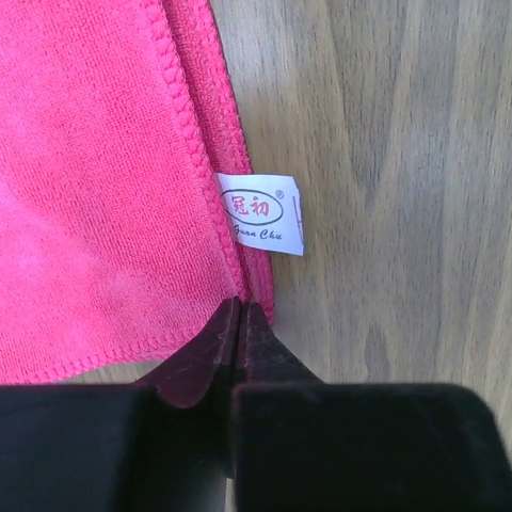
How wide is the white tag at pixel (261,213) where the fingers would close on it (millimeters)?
~23 mm
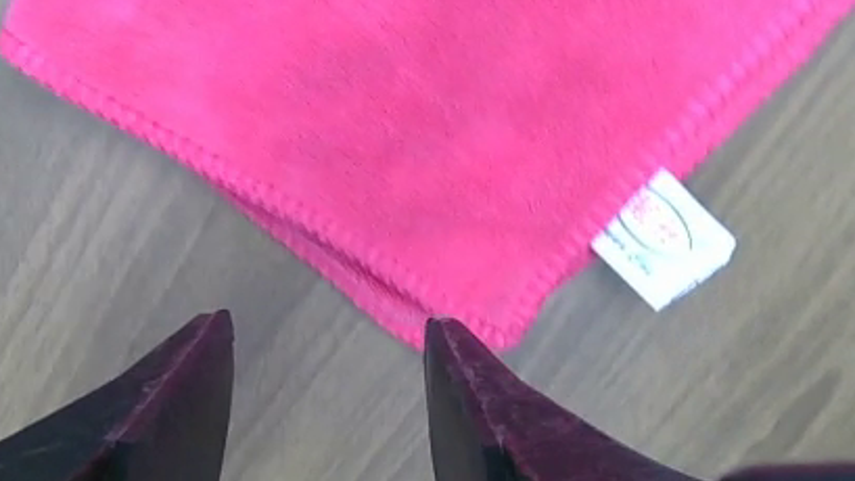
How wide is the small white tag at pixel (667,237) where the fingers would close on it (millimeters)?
~25 mm
